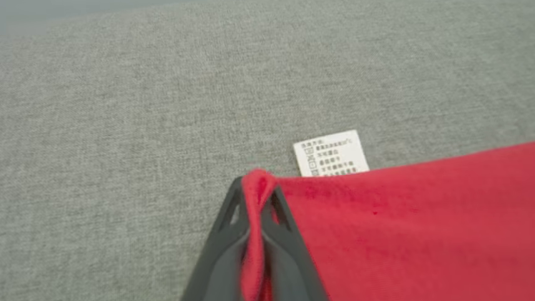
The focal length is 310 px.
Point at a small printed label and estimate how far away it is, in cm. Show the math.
Position in the image: (331, 153)
Edges: (297, 163), (363, 149)
Size in pixels = sqrt((363 - 297)^2 + (163 - 149)^2) = 67 px
Actual size: about 2.6 cm
Distance = focal length * actual size / size in pixels = 310 * 2.6 / 67 = 12.0 cm
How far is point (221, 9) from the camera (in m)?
0.181
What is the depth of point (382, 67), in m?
0.146
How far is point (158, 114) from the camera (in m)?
0.136
